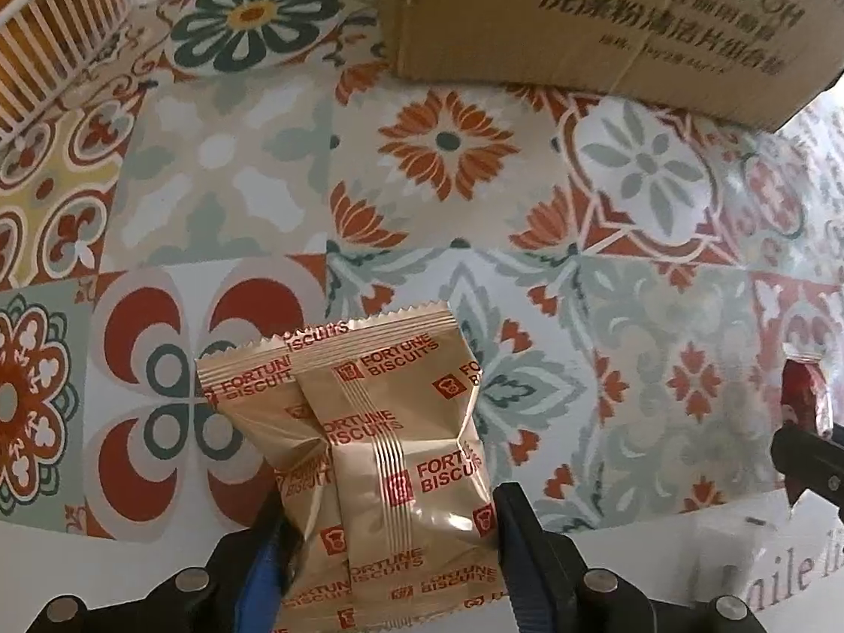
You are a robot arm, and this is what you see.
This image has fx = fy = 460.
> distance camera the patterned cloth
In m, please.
0.159 m
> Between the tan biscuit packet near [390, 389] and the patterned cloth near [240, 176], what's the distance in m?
0.113 m
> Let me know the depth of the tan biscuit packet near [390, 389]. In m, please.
0.105 m
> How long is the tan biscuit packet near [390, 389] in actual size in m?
0.075 m
